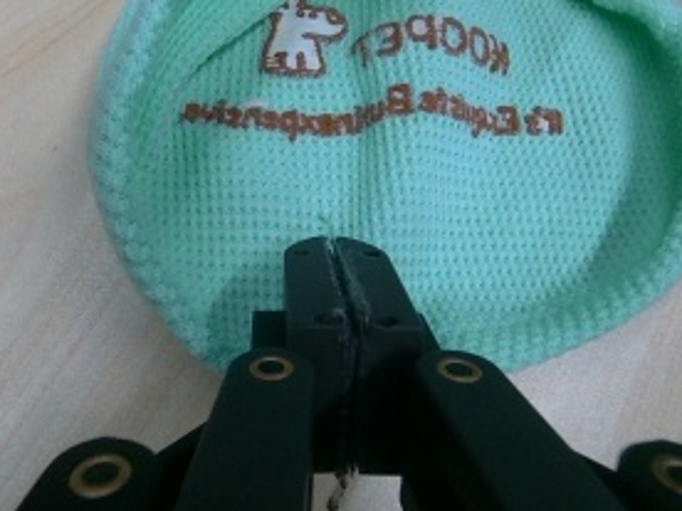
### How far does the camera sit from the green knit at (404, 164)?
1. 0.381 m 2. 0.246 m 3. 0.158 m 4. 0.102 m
4

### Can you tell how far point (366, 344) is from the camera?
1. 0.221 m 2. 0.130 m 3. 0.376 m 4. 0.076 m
4

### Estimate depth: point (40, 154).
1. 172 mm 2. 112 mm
2

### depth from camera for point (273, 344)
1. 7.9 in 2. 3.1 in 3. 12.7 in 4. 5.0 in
2

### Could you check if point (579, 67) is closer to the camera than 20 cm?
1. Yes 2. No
1

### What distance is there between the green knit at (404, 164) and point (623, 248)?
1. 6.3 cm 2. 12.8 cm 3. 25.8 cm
1

